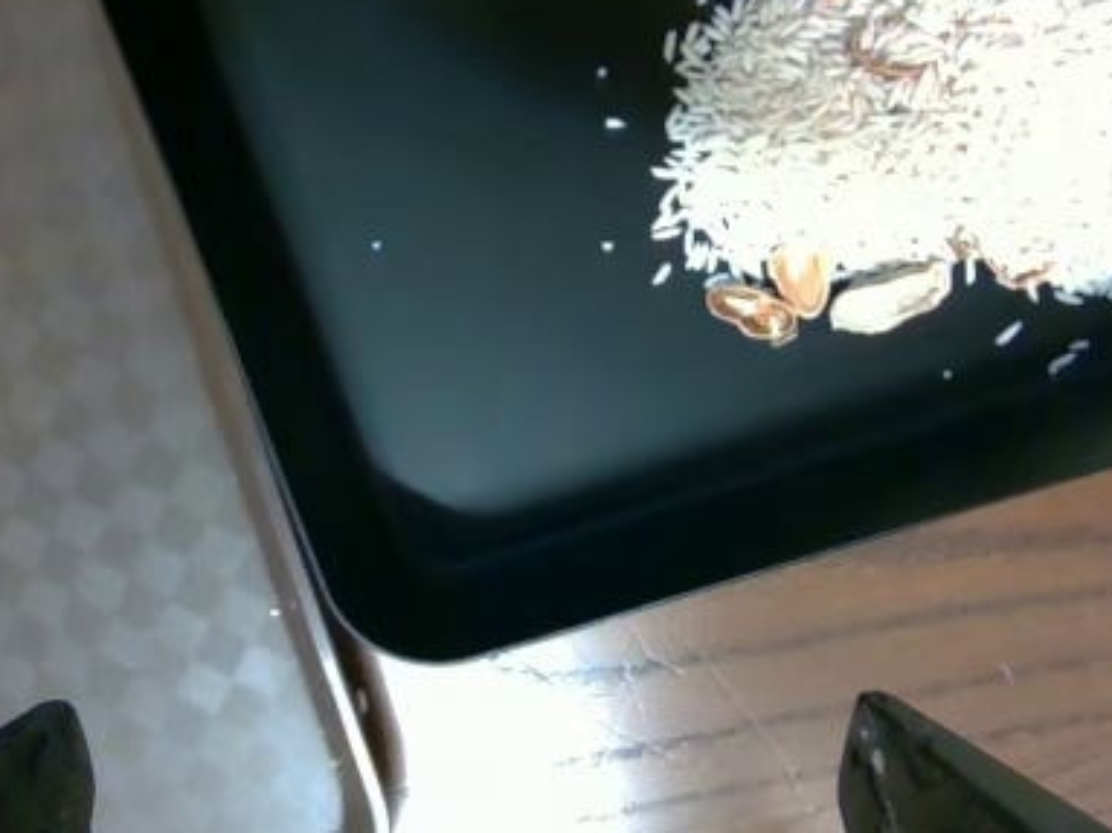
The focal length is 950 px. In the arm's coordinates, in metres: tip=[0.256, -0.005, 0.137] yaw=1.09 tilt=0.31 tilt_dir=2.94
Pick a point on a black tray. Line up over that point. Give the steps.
Black tray: at (561, 457)
Going straight down, the gripper lands at: (500, 497)
Error right in the picture ≈ 0.015 m
Error up in the picture ≈ 0.011 m
Picture right, in the arm's axes = (cos(yaw), sin(yaw)) = (cos(1.09), sin(1.09)) = (0.462, 0.887)
Picture up, in the arm's axes = (-sin(yaw), cos(yaw)) = (-0.887, 0.462)
Move = error right × picture right + error up × picture up = 0.015 × (0.462, 0.887) + 0.011 × (-0.887, 0.462) = (-0.003, 0.018) m
Target = tip + move = (0.256, -0.005) + (-0.003, 0.018) = (0.253, 0.013) m
Length of the move = √((-0.003)² + 0.018²) = 0.018 m
Already lined up (within 0.02 m)? 0.018 < 0.02, so yes
